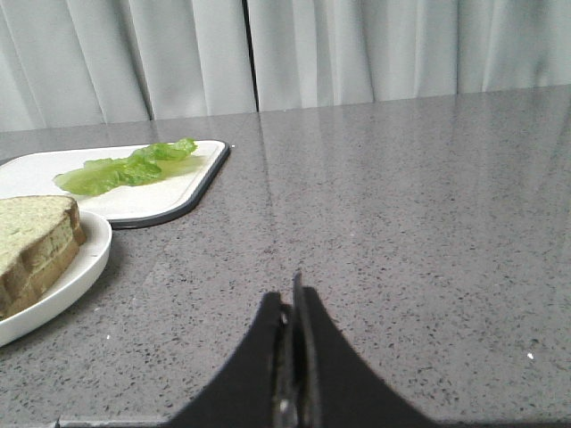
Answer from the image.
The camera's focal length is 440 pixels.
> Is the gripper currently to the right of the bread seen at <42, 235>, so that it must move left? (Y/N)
Y
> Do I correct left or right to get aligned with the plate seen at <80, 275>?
left
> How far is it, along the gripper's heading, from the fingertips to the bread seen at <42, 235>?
approx. 17.5 cm
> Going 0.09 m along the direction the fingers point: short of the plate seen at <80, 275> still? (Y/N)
Y
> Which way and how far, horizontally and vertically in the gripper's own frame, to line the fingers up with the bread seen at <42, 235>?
16.8 cm to the left, 5.5 cm down
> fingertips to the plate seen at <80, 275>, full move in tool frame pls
13.4 cm to the left, 7.2 cm down, 15.0 cm forward
